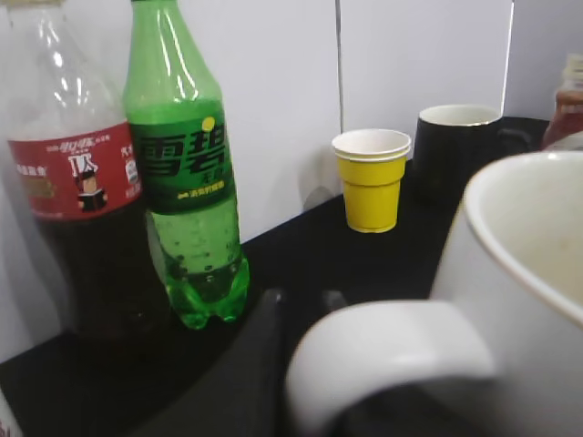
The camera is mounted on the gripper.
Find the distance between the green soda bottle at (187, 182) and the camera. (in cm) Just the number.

26.7

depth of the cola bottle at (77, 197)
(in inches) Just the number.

9.2

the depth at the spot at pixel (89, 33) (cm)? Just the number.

28.3

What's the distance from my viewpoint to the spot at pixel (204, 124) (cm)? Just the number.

25.7

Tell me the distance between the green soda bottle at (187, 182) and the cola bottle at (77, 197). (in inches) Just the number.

2.3

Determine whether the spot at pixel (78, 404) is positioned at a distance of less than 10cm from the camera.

no

